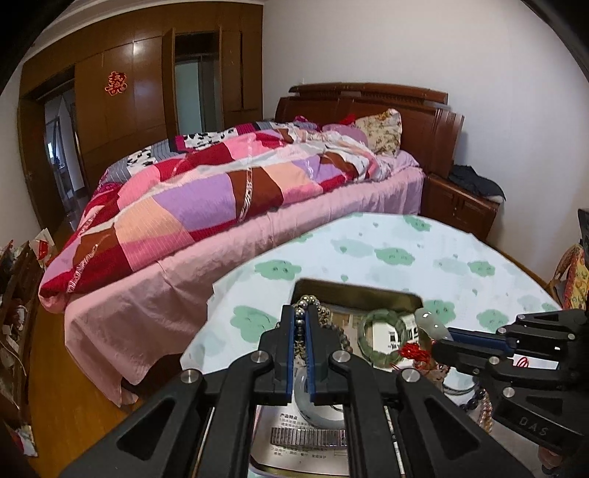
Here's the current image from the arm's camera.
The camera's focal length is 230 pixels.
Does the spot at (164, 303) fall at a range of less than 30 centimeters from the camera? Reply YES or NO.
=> NO
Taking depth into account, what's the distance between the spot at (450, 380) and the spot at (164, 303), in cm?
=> 66.2 centimeters
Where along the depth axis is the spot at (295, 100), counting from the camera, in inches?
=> 83.1 inches
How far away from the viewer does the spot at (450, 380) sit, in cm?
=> 18.0 centimeters
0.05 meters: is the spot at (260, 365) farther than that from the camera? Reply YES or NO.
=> YES
